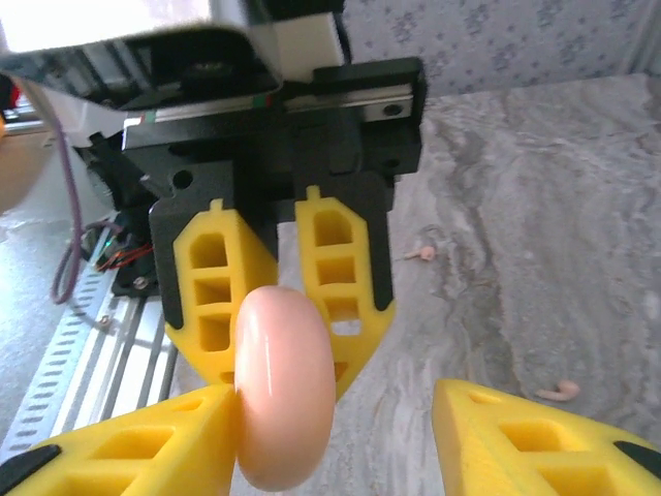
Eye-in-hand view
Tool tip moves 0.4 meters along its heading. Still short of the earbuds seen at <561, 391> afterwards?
No
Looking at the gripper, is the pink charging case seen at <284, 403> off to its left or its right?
left
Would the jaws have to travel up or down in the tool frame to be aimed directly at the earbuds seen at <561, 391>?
down
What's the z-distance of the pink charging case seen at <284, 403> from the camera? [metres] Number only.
0.082
